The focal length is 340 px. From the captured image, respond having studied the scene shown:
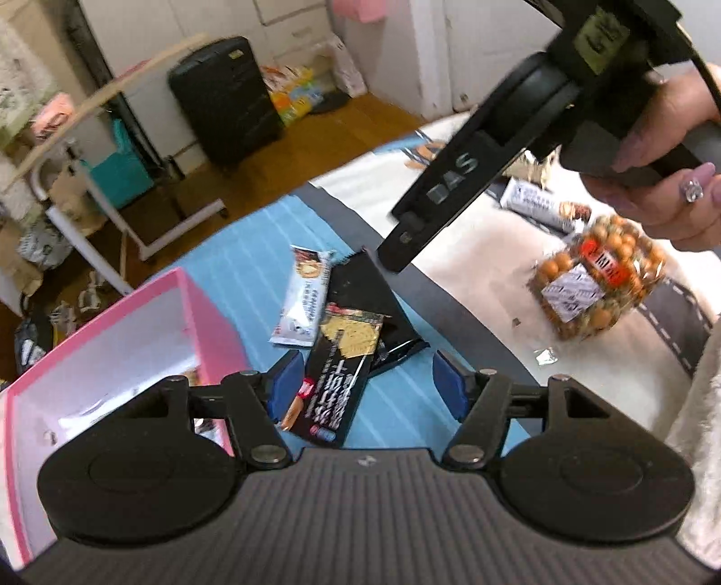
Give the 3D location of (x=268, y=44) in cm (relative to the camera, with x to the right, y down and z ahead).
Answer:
(-44.7, -109.3, 125.7)

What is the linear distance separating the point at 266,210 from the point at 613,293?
402mm

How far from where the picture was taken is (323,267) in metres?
0.31

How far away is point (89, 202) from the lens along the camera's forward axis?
0.95 meters

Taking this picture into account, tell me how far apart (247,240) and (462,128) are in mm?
338

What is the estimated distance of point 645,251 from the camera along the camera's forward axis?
227 mm

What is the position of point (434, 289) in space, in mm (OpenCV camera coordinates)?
(63, 11, 301)

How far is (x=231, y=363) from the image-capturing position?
24.1 centimetres

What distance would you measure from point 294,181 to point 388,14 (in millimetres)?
772

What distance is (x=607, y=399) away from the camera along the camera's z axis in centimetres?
19.9

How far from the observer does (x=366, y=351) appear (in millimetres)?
252

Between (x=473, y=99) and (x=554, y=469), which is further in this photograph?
(x=473, y=99)

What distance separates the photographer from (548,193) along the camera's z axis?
304 millimetres

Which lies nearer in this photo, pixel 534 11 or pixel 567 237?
pixel 567 237

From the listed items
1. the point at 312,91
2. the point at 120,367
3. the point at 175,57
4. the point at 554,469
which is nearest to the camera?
the point at 554,469

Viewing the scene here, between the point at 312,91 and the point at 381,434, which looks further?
the point at 312,91

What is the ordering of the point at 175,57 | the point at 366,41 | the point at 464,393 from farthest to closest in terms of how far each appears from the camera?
the point at 366,41 → the point at 175,57 → the point at 464,393

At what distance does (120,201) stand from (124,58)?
24.26 inches

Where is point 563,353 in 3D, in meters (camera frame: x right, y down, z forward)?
(0.162, 0.062, 0.234)

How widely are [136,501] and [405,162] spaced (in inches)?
17.62

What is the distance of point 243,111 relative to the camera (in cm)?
121.1

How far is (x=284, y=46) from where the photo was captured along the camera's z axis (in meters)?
1.31

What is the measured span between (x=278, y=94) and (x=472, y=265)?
1412 mm
